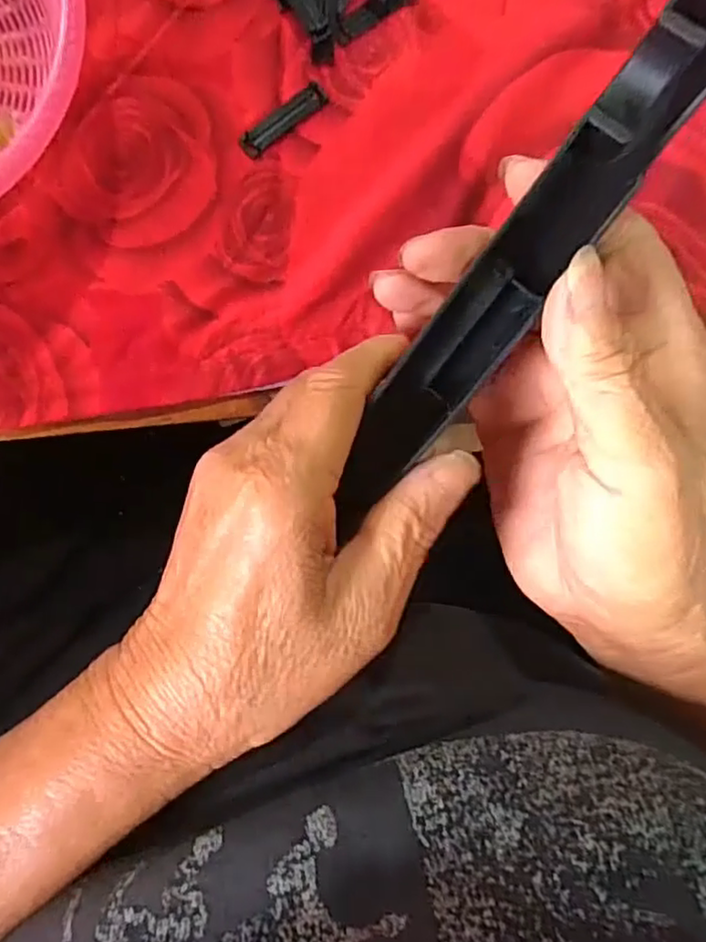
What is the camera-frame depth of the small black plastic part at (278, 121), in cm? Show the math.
Opposite edges: (243, 151), (324, 90)
Actual size across the view ≈ 4.6 cm
Size in pixels = √((324 - 243)² + (151 - 90)²) = 101 px
Focal length ≈ 630 px
Distance = focal length × actual size / size in pixels = 630 × 4.6 / 101 = 28.7 cm
